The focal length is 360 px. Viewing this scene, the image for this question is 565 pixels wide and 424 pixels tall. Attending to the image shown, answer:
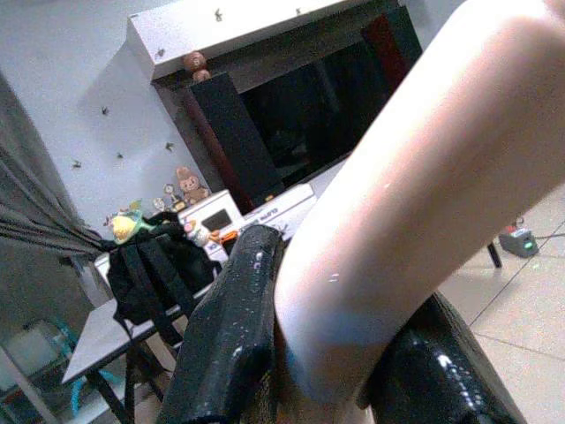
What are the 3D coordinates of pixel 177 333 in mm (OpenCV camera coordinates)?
(-263, 312, 905)

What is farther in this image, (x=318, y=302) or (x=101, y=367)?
(x=101, y=367)

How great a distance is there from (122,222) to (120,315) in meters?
0.26

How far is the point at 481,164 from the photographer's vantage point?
0.07 metres

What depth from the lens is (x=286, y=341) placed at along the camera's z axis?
62mm

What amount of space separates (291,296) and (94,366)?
3.417ft

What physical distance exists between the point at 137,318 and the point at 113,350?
0.303 feet

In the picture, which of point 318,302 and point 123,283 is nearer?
point 318,302

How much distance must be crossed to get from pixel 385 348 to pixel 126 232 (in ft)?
2.94

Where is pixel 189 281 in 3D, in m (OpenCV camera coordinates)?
(-0.251, 0.195, 0.979)

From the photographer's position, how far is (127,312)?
958 millimetres

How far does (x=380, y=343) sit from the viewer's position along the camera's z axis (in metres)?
0.06

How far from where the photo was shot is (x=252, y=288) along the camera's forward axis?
0.205 feet

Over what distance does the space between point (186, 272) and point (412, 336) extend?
3.169ft

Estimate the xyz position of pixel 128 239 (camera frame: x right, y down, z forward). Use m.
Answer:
(-0.372, 0.074, 0.874)

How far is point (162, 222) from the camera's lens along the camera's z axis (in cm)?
99.1

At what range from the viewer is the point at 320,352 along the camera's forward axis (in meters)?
0.06

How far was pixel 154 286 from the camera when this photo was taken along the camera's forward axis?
34.89 inches

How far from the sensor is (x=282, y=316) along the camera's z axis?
61 millimetres
